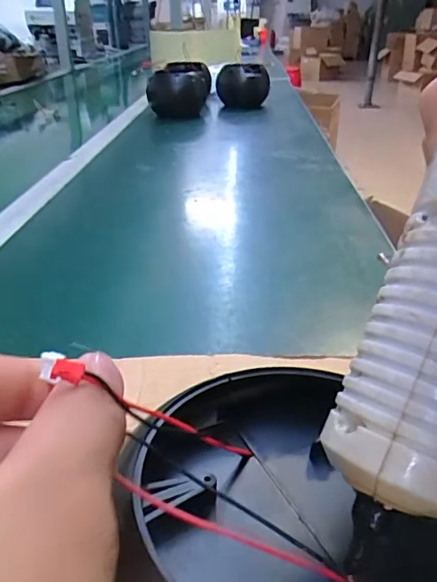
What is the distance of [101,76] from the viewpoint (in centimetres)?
233.5

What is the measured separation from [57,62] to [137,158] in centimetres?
157.2

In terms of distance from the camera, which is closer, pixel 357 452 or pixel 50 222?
pixel 357 452

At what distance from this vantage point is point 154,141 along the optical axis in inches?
35.86

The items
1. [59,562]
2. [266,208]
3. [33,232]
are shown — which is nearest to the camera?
[59,562]

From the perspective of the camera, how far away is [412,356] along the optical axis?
113mm

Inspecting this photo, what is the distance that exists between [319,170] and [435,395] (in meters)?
0.697

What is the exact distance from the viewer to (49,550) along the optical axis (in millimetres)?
70

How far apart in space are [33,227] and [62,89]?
154.8 centimetres

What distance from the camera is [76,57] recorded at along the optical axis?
215.1cm

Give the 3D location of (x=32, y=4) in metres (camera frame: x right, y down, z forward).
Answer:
(-0.732, -1.124, 2.019)

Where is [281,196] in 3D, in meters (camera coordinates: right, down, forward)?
(0.083, -0.123, 0.659)

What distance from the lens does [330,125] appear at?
2.065 metres

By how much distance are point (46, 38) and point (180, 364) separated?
2107 mm

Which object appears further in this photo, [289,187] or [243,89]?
[243,89]

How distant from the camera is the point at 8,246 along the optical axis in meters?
0.500

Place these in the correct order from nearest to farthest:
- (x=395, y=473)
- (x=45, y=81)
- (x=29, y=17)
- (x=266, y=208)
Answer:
(x=395, y=473), (x=266, y=208), (x=45, y=81), (x=29, y=17)

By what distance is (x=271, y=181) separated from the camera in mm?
717

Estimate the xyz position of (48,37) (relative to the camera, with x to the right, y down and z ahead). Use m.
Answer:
(-0.677, -1.007, 2.039)

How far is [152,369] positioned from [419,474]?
22.8 centimetres

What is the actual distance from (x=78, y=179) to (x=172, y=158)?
17.5 centimetres

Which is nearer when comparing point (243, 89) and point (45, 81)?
point (243, 89)

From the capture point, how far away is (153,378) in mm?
314
